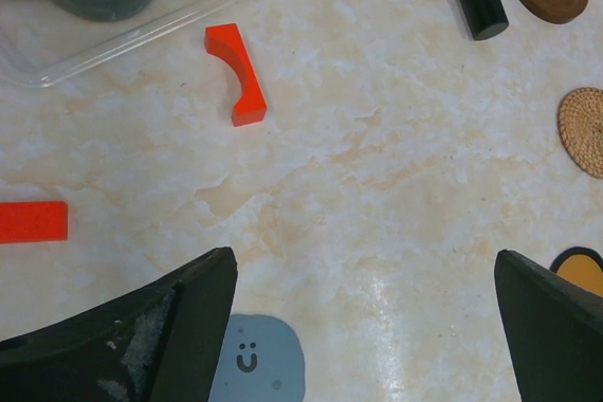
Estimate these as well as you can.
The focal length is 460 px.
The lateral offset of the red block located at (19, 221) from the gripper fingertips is 22.1 centimetres to the left.
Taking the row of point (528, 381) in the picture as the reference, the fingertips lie above it.
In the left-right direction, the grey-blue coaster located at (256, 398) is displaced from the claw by 7.5 centimetres to the left.
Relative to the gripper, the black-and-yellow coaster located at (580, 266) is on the right.
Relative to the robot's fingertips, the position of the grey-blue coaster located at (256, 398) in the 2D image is lower.
